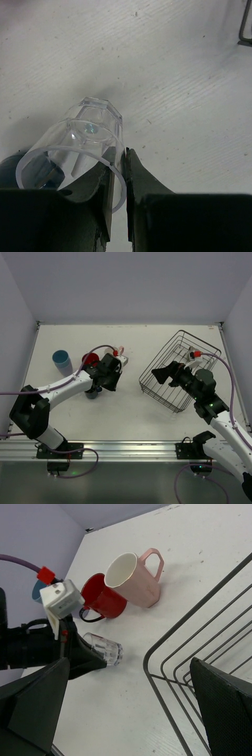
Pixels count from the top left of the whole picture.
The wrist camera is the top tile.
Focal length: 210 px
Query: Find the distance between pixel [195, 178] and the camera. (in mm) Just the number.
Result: 247
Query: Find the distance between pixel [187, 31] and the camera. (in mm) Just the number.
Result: 194
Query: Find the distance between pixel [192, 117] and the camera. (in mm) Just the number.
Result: 221
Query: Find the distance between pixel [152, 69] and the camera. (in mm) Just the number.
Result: 204
